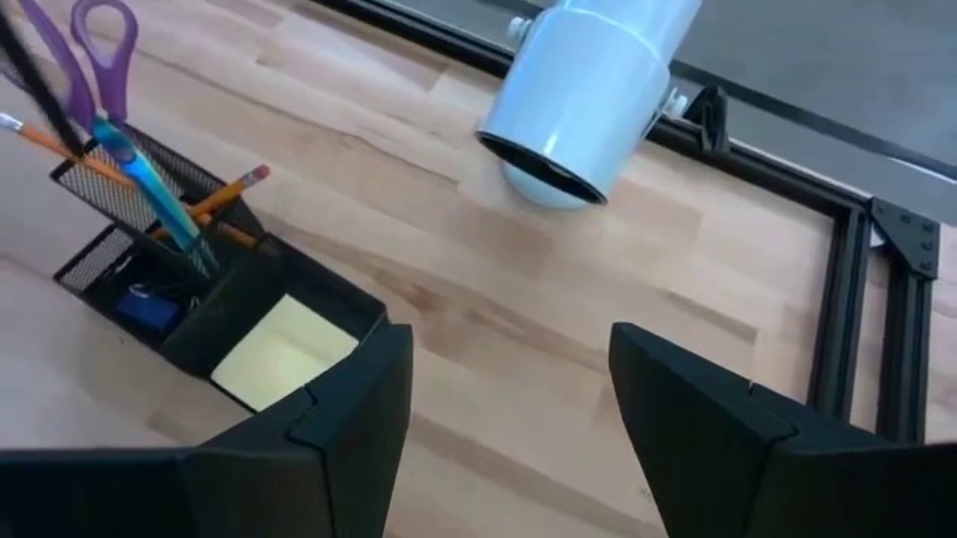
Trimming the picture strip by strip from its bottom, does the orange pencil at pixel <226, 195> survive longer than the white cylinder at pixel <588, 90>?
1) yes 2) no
2) no
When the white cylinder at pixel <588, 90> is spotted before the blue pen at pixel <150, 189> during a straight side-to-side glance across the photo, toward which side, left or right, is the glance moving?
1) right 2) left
2) left
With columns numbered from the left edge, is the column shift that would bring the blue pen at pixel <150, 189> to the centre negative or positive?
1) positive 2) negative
1) positive
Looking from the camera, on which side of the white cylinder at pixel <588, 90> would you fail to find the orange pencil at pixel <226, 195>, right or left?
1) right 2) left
1) right
